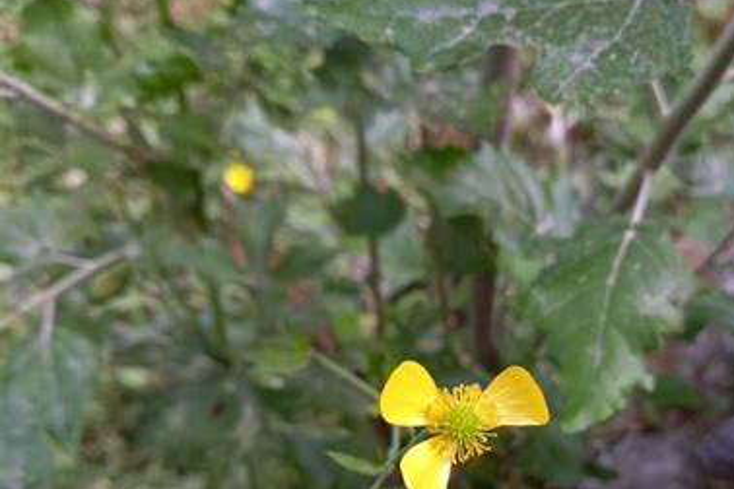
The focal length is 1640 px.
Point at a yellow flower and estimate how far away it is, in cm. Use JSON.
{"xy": [455, 422], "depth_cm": 26.4}
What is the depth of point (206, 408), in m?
0.407
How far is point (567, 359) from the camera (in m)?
0.295
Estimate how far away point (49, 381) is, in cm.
36.0
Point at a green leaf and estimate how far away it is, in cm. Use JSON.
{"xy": [534, 12], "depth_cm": 27.4}
